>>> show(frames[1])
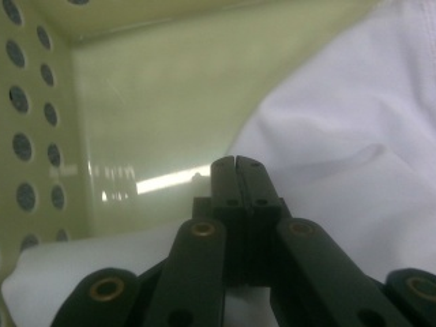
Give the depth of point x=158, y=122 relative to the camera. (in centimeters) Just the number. 12
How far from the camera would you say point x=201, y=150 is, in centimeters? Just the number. 12
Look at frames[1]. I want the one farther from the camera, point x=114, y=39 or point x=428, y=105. point x=114, y=39
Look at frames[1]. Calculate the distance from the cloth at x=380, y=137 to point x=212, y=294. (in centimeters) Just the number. 7
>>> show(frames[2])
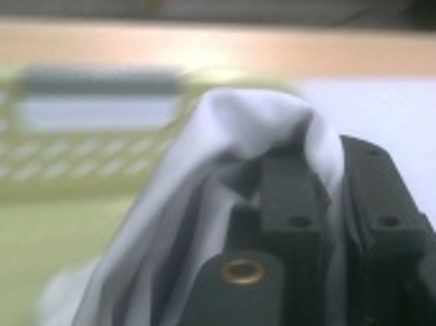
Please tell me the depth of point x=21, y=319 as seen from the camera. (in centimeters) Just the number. 27
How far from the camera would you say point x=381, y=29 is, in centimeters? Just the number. 190
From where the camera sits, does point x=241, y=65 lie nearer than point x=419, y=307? no
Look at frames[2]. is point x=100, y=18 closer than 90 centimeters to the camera no
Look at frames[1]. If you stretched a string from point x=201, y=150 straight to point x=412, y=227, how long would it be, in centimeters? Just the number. 8
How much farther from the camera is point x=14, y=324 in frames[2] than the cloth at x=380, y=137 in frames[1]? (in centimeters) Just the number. 18
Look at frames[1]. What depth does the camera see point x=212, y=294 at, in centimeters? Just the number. 5
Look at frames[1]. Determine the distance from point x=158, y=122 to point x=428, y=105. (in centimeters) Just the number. 9
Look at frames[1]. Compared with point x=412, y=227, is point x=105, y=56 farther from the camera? yes
